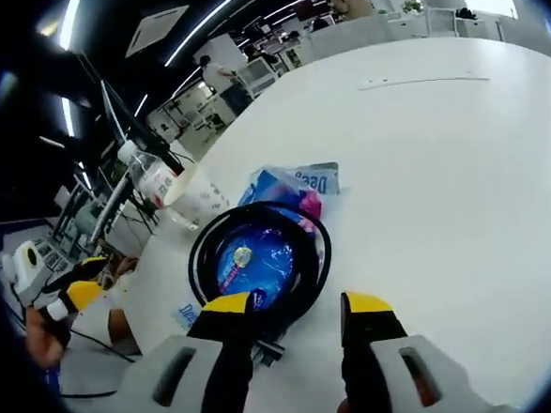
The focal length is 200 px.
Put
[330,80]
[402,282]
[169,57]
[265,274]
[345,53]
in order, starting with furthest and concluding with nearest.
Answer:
[169,57], [345,53], [330,80], [265,274], [402,282]

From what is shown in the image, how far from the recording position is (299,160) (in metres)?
0.263

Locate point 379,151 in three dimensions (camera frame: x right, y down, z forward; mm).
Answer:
(115, -62, 193)

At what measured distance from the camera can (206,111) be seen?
13.269 feet

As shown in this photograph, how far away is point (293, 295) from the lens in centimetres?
12.6

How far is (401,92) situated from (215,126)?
458.7 centimetres

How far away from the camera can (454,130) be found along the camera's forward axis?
145 mm

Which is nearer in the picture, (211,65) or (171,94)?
(211,65)

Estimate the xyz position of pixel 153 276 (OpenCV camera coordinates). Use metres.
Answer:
(-0.230, 0.129, 0.303)

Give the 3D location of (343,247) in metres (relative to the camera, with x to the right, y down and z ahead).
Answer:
(0.054, 0.033, 0.152)

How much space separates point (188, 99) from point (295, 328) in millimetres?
5398

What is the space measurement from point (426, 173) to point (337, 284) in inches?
5.12

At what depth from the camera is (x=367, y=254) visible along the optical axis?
136 millimetres

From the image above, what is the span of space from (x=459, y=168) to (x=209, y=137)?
469.5cm

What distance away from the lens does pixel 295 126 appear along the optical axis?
0.348 m

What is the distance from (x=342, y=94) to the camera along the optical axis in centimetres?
34.7

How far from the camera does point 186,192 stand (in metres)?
0.205

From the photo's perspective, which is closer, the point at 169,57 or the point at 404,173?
the point at 404,173

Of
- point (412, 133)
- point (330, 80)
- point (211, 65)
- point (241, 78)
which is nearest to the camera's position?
point (412, 133)

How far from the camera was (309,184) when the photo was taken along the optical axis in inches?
7.49

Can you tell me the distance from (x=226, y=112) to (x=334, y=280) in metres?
4.384

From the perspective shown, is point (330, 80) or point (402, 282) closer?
point (402, 282)
